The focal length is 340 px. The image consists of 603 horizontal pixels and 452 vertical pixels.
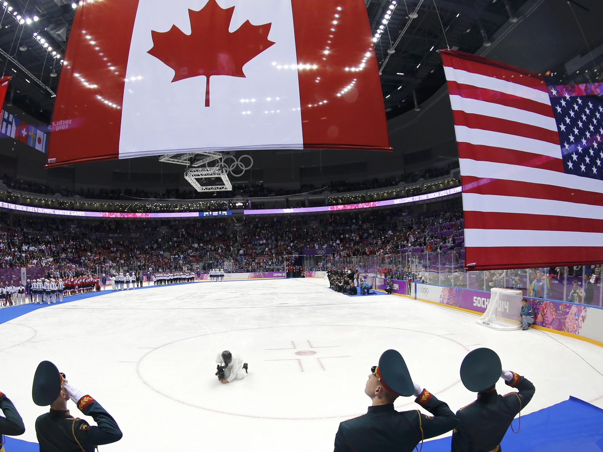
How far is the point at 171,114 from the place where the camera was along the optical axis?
2177 millimetres

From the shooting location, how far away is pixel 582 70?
10.5ft

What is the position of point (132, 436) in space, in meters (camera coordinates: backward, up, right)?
(-3.77, -2.61, -2.10)

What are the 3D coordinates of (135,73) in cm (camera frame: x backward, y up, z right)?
(-232, 100, -113)

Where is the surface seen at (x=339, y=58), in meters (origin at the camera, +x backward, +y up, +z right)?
(-2.48, 1.12, 0.23)

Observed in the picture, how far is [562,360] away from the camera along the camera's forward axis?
7.07 metres

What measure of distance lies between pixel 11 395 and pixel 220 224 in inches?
1807

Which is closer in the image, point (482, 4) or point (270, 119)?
point (270, 119)

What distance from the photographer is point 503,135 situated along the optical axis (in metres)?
2.61

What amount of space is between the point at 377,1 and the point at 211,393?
15615 millimetres

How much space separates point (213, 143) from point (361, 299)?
1791 cm

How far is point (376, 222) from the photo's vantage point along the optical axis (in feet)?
151

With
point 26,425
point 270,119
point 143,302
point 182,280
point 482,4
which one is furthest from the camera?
point 182,280

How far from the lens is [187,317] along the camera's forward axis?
12.9 meters

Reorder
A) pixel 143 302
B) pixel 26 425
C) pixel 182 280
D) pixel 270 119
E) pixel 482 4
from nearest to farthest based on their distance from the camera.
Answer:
pixel 270 119 < pixel 26 425 < pixel 482 4 < pixel 143 302 < pixel 182 280

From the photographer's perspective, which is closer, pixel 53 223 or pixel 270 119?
pixel 270 119

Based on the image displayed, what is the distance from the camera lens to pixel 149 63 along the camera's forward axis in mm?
2318

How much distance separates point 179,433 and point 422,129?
37.5 metres

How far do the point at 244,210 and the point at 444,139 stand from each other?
79.5 ft

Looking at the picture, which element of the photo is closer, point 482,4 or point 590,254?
point 590,254

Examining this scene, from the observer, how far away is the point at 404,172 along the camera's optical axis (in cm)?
4140

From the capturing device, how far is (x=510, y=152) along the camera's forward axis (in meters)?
2.60

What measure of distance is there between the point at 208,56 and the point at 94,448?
8.56ft
